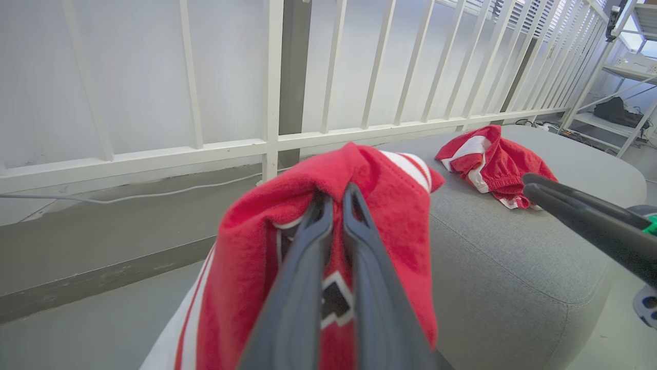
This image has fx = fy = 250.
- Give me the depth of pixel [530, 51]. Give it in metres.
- 1.683 metres.
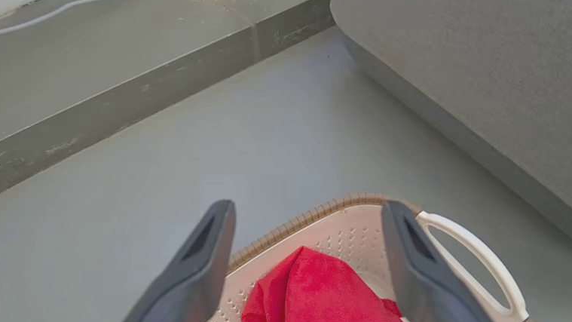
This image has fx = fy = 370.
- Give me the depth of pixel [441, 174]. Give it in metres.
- 0.503 metres.
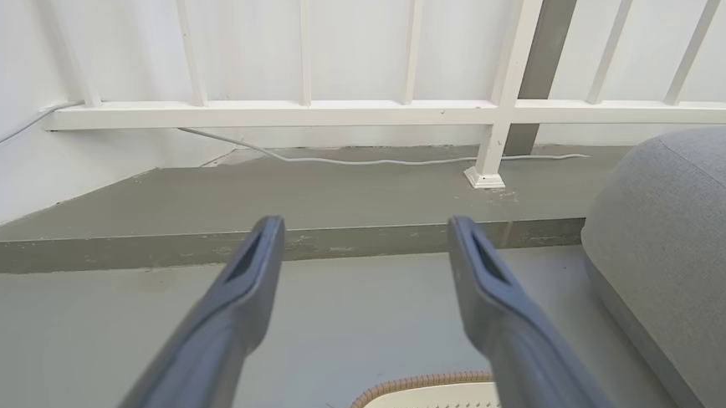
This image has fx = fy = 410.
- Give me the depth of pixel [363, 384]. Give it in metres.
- 0.586 metres.
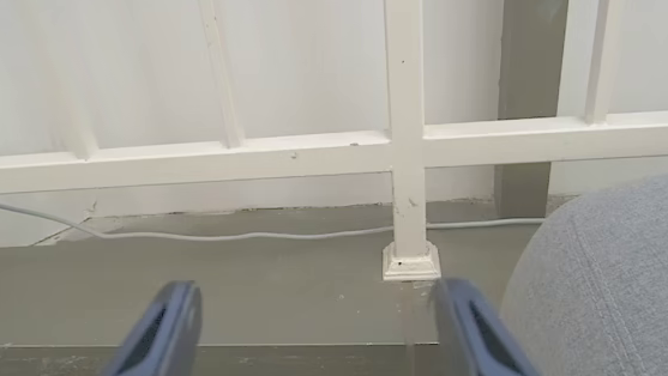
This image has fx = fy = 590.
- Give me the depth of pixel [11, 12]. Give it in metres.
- 0.868 metres.
